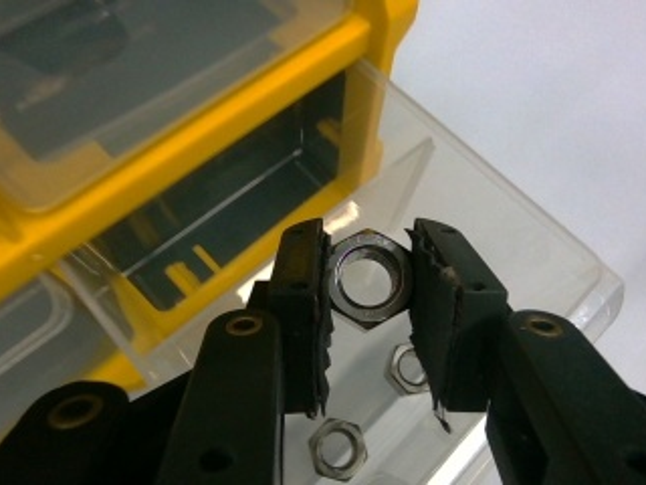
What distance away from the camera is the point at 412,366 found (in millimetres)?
184

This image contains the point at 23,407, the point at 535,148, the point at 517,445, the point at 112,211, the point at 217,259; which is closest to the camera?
the point at 517,445

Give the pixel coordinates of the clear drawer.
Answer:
(505, 243)

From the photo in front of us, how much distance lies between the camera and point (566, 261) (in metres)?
0.137

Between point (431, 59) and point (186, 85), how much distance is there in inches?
9.20

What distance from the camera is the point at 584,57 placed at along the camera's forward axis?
12.13 inches

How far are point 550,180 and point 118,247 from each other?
240 mm

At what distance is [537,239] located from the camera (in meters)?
0.143

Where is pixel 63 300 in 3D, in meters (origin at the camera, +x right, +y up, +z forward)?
(-0.072, -0.016, 0.122)

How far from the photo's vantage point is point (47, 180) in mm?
104

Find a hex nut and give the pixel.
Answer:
[364,279]

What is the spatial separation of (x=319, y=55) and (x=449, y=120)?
0.164 metres

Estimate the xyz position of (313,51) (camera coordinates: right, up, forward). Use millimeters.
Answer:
(-3, 61, 139)

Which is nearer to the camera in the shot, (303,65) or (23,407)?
(303,65)

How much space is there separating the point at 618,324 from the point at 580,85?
168 millimetres

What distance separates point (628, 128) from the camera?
0.920 feet

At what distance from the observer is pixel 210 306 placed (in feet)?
0.648

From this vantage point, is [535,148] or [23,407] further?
[535,148]

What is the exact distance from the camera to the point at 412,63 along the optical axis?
0.302 meters
